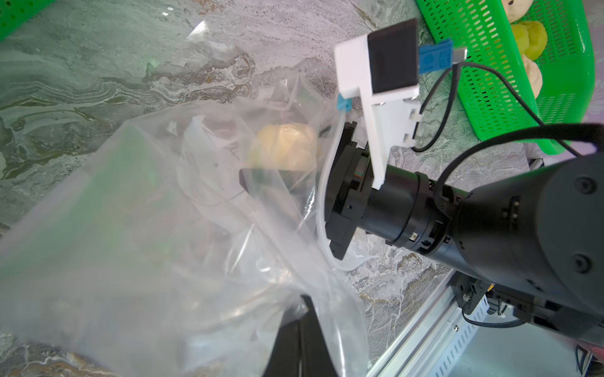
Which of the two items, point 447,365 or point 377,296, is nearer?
point 377,296

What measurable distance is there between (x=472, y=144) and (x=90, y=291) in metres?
0.565

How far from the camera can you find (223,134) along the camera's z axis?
0.710 ft

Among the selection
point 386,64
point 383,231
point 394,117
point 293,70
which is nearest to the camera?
point 386,64

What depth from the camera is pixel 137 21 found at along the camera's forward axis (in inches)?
7.52

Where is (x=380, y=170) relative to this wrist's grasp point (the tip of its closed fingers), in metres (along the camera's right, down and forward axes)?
(0.053, -0.059, 0.043)

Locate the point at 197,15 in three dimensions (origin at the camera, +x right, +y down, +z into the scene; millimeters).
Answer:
(-102, -159, 211)

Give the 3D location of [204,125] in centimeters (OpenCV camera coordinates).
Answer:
(-9.5, -5.6, 21.0)

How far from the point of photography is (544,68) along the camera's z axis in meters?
0.417

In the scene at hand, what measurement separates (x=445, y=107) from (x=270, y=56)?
1.019ft

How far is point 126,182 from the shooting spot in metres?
0.186

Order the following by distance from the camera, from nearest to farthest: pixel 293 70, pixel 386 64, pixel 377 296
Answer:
pixel 386 64, pixel 293 70, pixel 377 296

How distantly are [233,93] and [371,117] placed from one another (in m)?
0.158

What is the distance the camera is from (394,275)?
1.017 feet

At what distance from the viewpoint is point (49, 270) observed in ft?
0.541

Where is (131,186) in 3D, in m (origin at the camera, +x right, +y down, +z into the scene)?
(-0.149, 0.001, 0.187)

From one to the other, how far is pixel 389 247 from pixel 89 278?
1.092 ft

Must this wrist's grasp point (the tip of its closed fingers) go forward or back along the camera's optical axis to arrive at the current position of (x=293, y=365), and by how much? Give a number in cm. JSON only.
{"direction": "back", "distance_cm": 3.5}

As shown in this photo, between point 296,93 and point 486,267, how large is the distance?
0.226 metres

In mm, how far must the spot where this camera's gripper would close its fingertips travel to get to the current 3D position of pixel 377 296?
249

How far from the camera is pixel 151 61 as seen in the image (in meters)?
0.195

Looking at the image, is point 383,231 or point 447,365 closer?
point 383,231

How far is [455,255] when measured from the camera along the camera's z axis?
14.9 cm

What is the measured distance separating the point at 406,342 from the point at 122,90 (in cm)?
45.5

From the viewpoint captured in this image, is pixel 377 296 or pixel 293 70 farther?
pixel 377 296

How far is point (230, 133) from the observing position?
21.9cm

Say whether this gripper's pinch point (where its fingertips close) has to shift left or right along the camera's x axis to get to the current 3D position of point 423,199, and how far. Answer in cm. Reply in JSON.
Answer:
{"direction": "right", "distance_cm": 8.9}
